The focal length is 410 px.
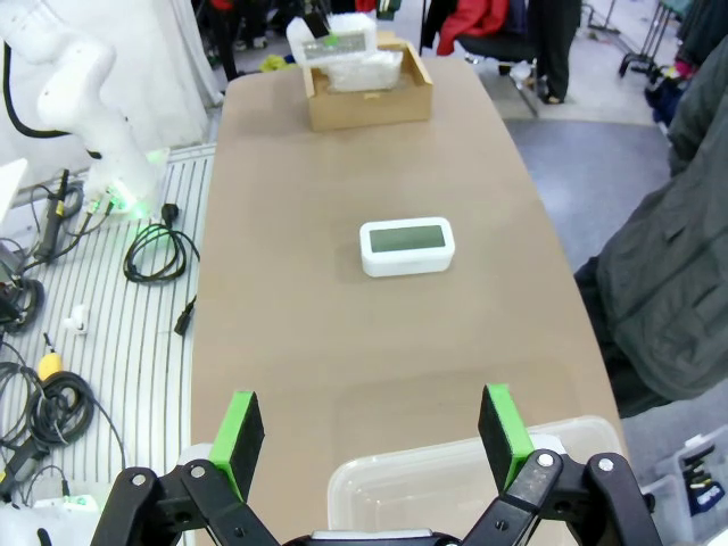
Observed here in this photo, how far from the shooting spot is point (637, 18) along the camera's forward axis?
328.7 cm

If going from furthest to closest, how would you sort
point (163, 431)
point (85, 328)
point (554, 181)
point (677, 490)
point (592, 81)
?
point (592, 81) > point (554, 181) > point (677, 490) > point (85, 328) > point (163, 431)

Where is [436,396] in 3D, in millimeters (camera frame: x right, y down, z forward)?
(94, 151, 526)

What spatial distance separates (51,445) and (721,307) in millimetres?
1148

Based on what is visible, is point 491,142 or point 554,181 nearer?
point 491,142

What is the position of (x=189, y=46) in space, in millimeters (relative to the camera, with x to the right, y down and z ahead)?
(-919, -1236, 1792)

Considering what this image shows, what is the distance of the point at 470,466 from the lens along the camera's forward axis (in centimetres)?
44.1

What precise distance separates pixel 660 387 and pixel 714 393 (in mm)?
1314

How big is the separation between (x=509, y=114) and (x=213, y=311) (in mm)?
2169

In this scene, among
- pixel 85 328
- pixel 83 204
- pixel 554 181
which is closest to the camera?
pixel 85 328

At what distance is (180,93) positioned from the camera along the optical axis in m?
1.751

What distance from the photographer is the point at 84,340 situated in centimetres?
71.9

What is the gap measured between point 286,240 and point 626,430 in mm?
1464

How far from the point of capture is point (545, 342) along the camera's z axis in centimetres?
55.8

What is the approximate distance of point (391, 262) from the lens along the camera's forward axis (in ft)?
1.907

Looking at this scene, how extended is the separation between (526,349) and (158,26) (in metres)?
1.864

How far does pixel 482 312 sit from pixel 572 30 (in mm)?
2204

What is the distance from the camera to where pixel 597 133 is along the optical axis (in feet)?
7.038

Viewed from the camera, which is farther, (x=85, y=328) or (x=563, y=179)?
(x=563, y=179)

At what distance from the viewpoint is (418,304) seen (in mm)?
596

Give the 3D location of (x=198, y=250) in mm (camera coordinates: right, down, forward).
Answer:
(-344, -64, 810)

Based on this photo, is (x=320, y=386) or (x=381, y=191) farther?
(x=381, y=191)

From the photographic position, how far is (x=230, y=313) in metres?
0.595
